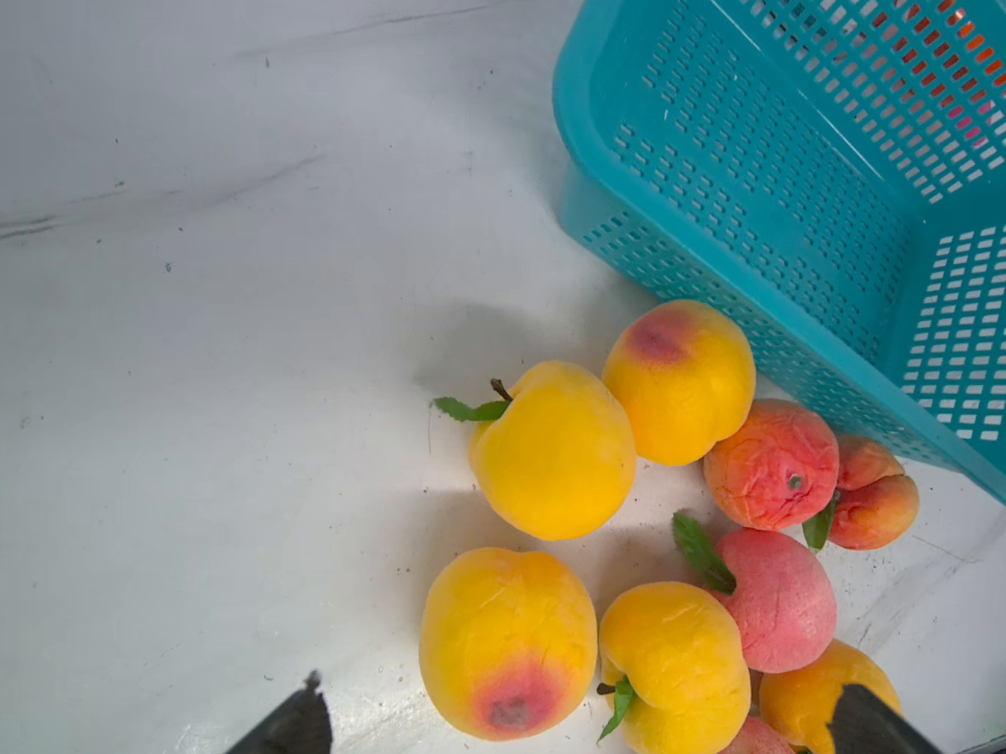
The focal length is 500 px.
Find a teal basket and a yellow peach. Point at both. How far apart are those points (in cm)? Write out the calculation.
Teal basket: at (836, 142), depth: about 37.5 cm
Yellow peach: at (667, 631), depth: about 23.1 cm
Difference across the image: about 32.5 cm
Depth difference = 37.5 - 23.1 = 14.4 cm
Distance = sqrt(difference across the image^2 + depth difference^2) = sqrt(32.5^2 + 14.4^2) = 35.5 cm
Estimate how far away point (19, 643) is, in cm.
18.8
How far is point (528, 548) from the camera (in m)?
0.272
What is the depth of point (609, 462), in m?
0.207
